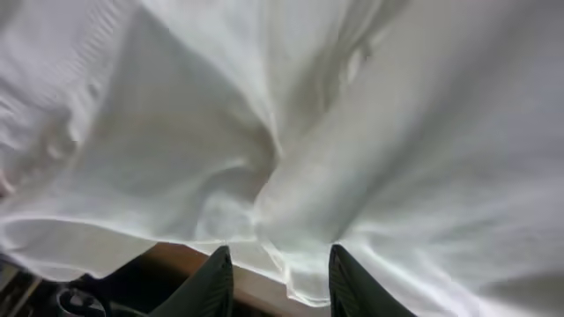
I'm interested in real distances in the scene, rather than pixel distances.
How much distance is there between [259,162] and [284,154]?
0.44 inches

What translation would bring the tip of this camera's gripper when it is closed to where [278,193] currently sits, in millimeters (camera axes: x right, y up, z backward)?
(-1, 20, -21)

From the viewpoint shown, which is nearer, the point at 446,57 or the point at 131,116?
the point at 446,57

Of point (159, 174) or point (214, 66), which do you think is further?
point (159, 174)

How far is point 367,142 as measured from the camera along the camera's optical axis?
91 mm

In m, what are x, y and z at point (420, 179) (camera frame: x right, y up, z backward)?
(0.045, -0.007, -0.094)

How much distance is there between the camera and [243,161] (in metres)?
0.11

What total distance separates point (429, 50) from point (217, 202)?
10.0cm

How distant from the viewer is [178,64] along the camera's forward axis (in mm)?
91

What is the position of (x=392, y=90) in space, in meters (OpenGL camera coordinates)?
(0.030, 0.019, -0.078)

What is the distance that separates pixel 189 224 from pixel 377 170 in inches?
3.81

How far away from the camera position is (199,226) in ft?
0.47

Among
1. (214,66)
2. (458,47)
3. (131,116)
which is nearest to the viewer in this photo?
(458,47)

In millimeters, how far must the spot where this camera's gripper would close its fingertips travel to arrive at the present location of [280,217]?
29

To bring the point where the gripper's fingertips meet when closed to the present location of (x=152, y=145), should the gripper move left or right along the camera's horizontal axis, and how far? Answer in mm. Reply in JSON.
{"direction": "left", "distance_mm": 52}

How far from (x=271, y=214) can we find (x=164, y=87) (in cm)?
6.6

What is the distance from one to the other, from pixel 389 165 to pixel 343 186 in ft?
0.06

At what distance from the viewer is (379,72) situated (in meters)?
0.08

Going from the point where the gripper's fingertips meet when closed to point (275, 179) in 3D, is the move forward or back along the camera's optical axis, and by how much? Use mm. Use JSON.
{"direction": "forward", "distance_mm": 19}

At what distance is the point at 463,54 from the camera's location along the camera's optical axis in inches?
2.60

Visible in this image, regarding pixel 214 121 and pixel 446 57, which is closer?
pixel 446 57

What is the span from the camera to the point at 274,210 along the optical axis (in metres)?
0.12

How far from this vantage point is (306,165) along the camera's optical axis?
0.340 feet

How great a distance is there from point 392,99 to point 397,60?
11 mm

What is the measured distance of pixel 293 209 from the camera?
117 mm

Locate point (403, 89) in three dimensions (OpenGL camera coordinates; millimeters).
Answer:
(32, 19, -77)

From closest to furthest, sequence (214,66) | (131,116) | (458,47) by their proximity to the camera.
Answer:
1. (458,47)
2. (214,66)
3. (131,116)
